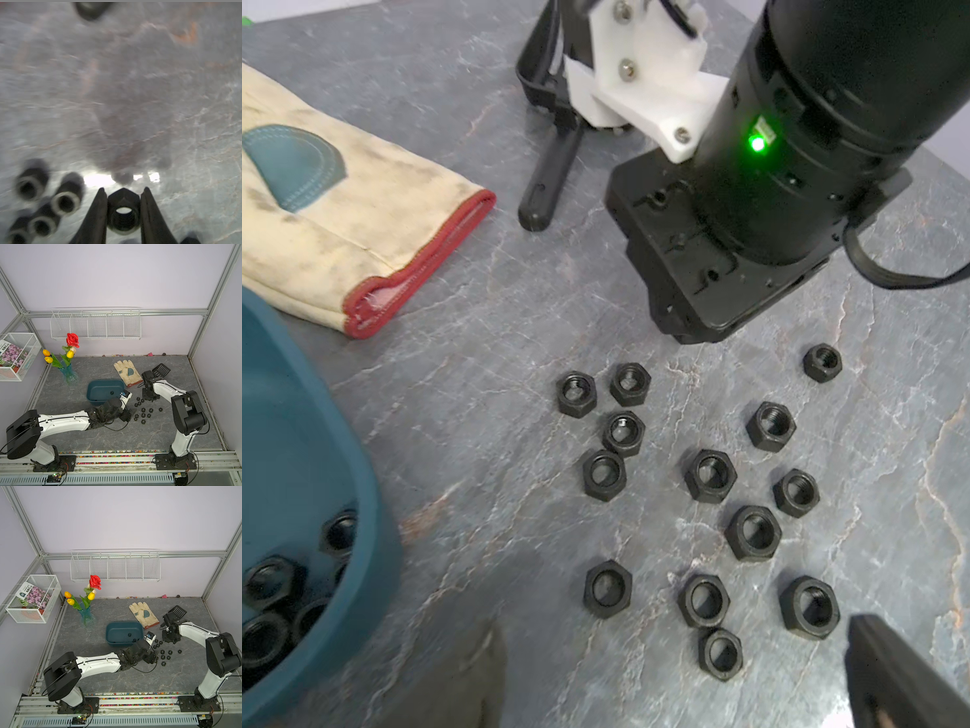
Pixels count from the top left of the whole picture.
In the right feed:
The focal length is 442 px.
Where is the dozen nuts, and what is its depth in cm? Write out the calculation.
Pixel: (712, 475)
Opposite edges: (698, 500), (722, 451)
Size in the image = √((722 - 698)² + (500 - 451)²) = 55 px
True size ≈ 2.7 cm
Distance from the camera = focal length × true size / size in the image = 442 × 2.7 / 55 = 21.7 cm
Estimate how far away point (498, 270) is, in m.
0.281
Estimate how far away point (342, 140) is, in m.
0.293
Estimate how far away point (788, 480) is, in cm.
23.9
